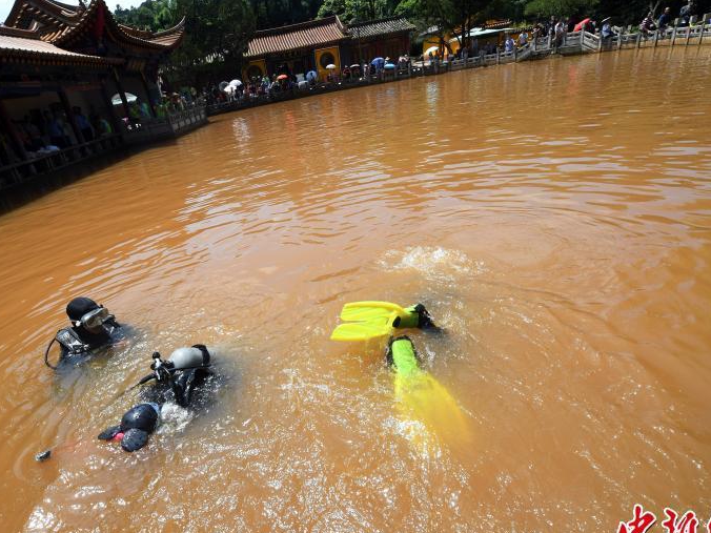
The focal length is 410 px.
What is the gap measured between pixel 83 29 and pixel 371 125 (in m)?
11.1

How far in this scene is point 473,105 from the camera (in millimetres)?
13659

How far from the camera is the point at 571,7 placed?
32.4 m

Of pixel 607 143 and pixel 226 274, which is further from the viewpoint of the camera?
pixel 607 143

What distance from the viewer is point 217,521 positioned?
80.3 inches

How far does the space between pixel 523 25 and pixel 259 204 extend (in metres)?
39.7

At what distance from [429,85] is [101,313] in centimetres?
2199

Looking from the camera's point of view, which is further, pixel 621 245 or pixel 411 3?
pixel 411 3

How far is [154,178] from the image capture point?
9884 mm

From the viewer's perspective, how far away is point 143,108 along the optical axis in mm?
19307

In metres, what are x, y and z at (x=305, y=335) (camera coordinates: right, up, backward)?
(-0.44, -0.59, -3.44)

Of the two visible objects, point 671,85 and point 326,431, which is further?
point 671,85

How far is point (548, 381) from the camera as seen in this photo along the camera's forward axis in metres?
2.77

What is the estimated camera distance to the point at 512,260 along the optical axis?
4.25 meters

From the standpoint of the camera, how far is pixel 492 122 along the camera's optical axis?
10.7m

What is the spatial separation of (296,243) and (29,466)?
11.4 ft

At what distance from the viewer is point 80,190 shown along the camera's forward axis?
369 inches

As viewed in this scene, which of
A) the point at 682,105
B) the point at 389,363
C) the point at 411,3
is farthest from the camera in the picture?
the point at 411,3

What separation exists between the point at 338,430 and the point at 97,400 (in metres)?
1.87

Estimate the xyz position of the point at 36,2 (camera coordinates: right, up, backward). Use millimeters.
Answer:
(-12624, 10418, -15155)

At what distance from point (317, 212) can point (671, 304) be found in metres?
4.20

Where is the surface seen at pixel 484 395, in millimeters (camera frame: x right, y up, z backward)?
(794, -820, -2700)

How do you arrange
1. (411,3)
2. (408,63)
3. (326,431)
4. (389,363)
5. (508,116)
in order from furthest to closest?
(411,3)
(408,63)
(508,116)
(389,363)
(326,431)
